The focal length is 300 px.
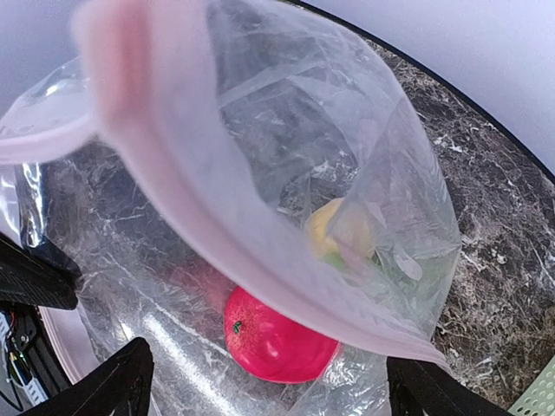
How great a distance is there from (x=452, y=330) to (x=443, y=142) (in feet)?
0.80

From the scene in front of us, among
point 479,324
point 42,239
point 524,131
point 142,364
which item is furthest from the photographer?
point 524,131

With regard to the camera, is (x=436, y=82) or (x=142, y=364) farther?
(x=436, y=82)

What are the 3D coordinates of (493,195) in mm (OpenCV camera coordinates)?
(298, -18, 317)

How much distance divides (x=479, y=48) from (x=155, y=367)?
60.5 centimetres

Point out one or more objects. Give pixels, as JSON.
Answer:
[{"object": "zip-top bag", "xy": [347, 130]}]

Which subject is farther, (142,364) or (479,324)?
(479,324)

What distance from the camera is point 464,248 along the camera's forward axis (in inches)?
12.02

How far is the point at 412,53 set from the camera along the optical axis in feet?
1.33

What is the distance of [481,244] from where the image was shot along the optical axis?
30.3 centimetres

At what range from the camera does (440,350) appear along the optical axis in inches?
10.82

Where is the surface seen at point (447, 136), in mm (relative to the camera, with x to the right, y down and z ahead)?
(244, -99, 350)

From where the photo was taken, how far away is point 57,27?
0.34 metres

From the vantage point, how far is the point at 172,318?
32.6cm

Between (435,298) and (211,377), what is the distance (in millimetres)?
274

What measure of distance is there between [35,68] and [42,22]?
82 millimetres

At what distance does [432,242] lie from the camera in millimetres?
312

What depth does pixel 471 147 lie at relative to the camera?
0.34 m
